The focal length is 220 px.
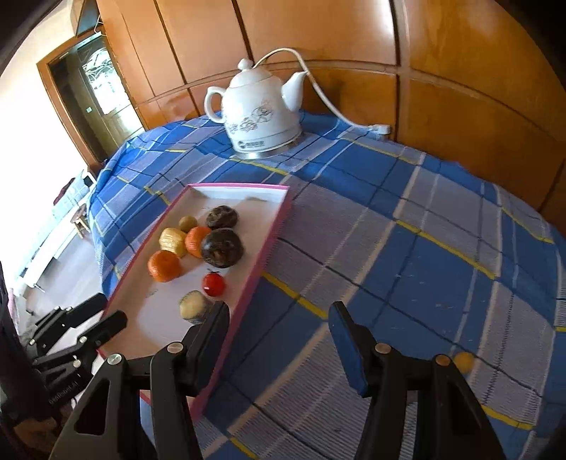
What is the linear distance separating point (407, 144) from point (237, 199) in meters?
0.370

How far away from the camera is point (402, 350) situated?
0.164m

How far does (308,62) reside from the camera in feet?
1.146

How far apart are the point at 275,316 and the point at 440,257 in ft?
0.674

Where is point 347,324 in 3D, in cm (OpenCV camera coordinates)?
(3.3, 3.7, 9.5)

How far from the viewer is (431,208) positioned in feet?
0.824

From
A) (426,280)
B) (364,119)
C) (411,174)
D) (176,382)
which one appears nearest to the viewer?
(176,382)

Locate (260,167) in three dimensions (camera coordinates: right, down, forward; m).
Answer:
(-0.033, -0.143, 0.370)

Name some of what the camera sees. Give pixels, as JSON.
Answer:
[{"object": "small yellow fruit", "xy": [464, 362]}]

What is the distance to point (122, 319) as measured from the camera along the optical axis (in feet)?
0.474

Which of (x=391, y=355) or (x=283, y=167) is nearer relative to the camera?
(x=391, y=355)

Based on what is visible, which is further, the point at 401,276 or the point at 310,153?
the point at 310,153

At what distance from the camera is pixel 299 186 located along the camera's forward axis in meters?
0.315

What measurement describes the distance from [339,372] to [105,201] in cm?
71.0

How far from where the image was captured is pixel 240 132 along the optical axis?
1.172ft

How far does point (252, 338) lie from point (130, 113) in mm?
4680

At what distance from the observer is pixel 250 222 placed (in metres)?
0.289

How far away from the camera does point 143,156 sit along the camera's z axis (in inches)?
24.97
